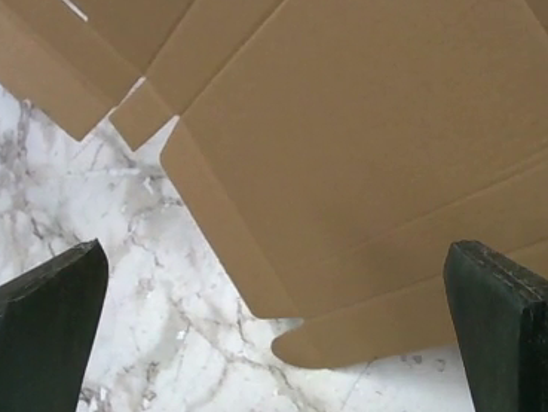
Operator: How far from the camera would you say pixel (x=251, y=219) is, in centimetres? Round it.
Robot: 31
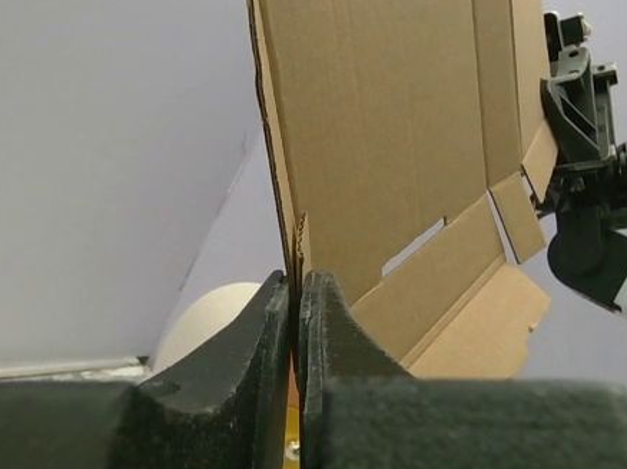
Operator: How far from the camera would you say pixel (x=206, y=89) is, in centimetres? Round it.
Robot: 82
